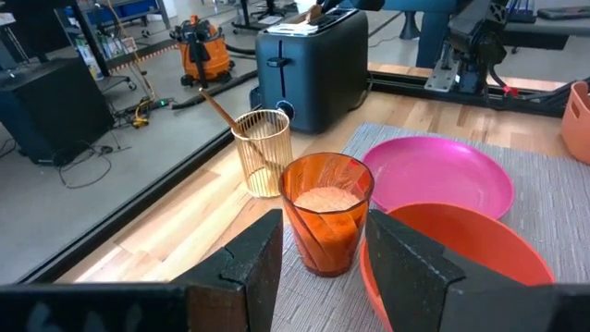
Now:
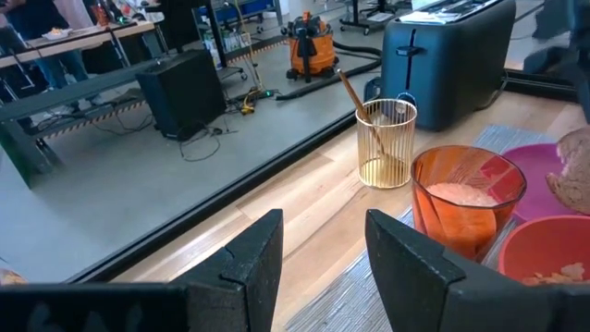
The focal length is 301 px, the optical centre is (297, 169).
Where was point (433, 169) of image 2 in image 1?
[303, 178]
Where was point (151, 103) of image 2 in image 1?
[8, 125]
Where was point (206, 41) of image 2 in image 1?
[80, 47]
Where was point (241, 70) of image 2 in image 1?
[128, 79]
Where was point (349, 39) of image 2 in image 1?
[242, 42]
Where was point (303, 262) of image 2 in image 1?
hidden
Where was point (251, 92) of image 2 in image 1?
[143, 103]
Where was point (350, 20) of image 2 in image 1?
[242, 23]
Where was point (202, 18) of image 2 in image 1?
[71, 20]
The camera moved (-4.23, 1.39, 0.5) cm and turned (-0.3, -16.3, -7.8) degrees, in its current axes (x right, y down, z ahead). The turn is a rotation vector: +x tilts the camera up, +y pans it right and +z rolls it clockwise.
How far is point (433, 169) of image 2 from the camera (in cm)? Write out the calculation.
Same point in image 1: (303, 178)
Lens distortion: small
With the camera's turn undone = (303, 178) rotated by (0.3, 16.3, 7.8) degrees = (390, 184)
Disparity in x = 390 - 433 = -43 px
Pixels from centre = 390 - 297 = 93 px
Depth = (focal length * move right - pixels from centre * move ahead) / disparity = (301 * (-4.23) - 93 * 0.5) / (-43) = (-1273.23 - 46.5) / (-43) = -1319.73 / (-43) = 30.7 cm
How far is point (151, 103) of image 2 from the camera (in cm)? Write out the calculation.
Same point in image 1: (8, 125)
Lens distortion: small
With the camera's turn undone = (8, 125) rotated by (0.3, 16.3, 7.8) degrees = (146, 105)
Disparity in x = 146 - 151 = -5 px, too small to triangulate
Depth ≈ 245.5 cm
